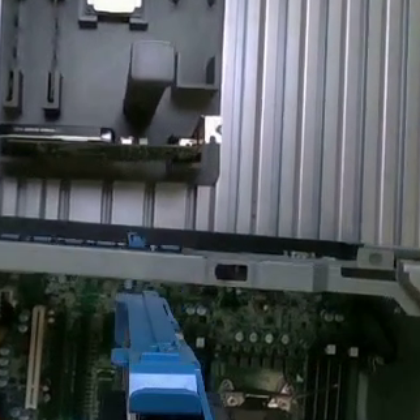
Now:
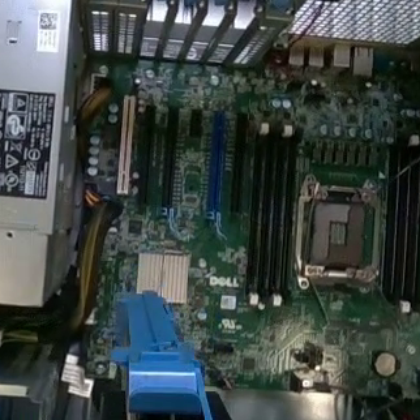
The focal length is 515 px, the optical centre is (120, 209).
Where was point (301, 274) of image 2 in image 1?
out of view
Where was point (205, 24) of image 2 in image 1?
hidden
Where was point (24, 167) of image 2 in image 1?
out of view
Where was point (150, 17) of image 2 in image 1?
hidden
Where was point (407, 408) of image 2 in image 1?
out of view
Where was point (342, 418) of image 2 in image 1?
out of view
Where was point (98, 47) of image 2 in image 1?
hidden
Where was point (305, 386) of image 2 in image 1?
out of view
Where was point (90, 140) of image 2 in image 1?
out of view
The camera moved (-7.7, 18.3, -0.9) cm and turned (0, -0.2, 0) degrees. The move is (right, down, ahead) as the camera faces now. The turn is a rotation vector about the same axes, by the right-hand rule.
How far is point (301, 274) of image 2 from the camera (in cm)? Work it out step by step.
Match in image 1: out of view, so can't triangulate
Depth by eye ≈ 46.2 cm
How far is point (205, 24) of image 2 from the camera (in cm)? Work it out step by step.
Match in image 1: hidden, so can't triangulate
Depth by eye ≈ 38.1 cm
